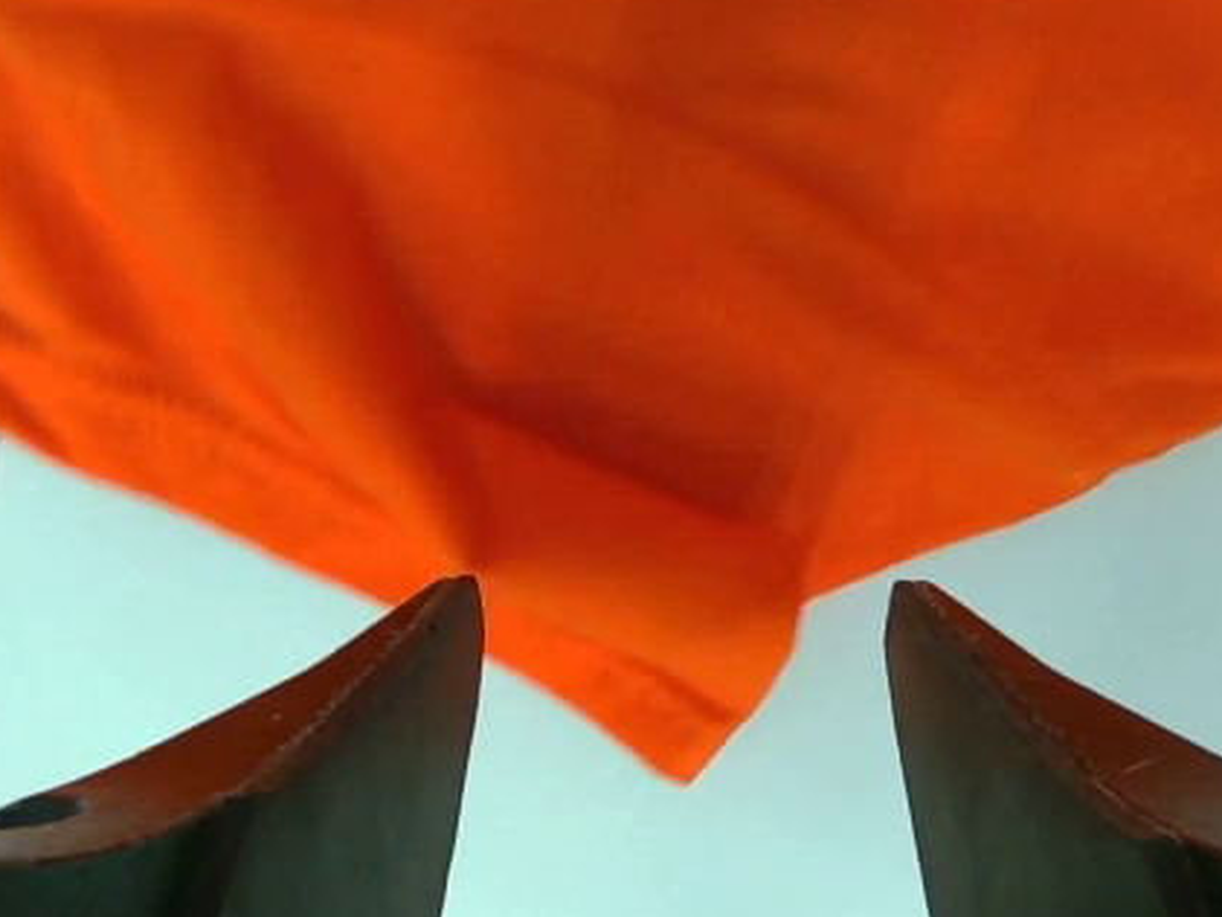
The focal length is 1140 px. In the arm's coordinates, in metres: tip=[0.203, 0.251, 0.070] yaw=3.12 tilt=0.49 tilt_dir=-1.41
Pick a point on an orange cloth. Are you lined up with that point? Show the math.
Orange cloth: at (651, 198)
Where the gripper would land: (712, 469)
Gap right in the picture ≈ -0.009 m
Gap up in the picture ≈ 0.046 m
Picture right, in the arm's axes = (cos(yaw), sin(yaw)) = (cos(3.12), sin(3.12)) = (-1.000, 0.022)
Picture up, in the arm's axes = (-sin(yaw), cos(yaw)) = (-0.022, -1.000)
Move = gap right × picture right + gap up × picture up = -0.009 × (-1.000, 0.022) + 0.046 × (-0.022, -1.000) = (0.008, -0.046) m
Goal = tip + move = (0.203, 0.251) + (0.008, -0.046) = (0.211, 0.205) m
Distance to move = √(0.008² + (-0.046)²) = 0.047 m
Lined up (within 0.02 m)? 0.047 ≥ 0.02, so no
